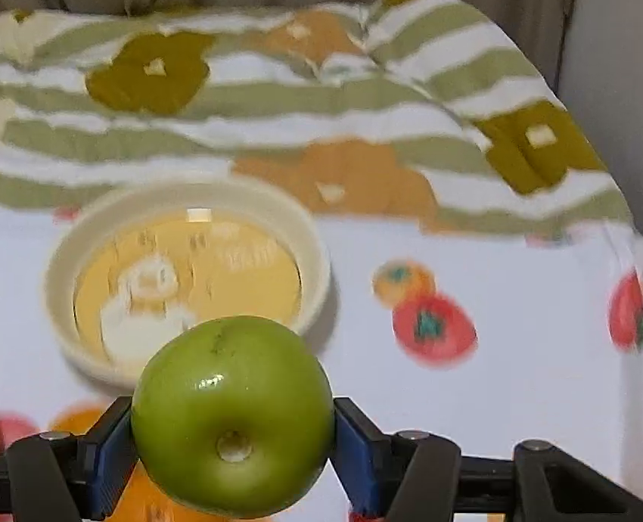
z offset pixel column 446, row 66 from pixel column 63, row 194 (centimetres): 24.0
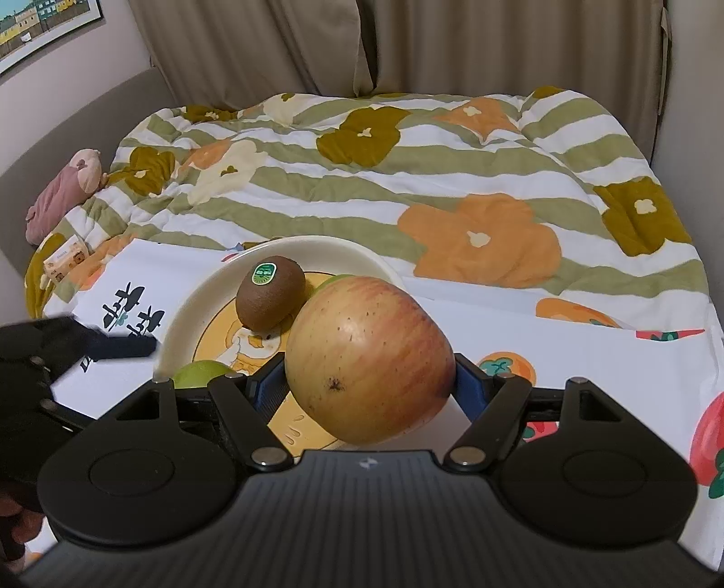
z offset pixel column 333, row 92 from pixel column 263, row 316 (centimetres): 83.9
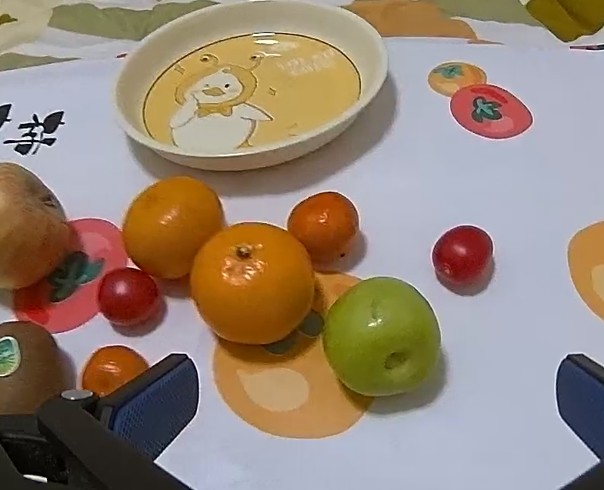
z offset pixel column 184, row 182 from pixel column 382, row 434 (centimetres): 5.1
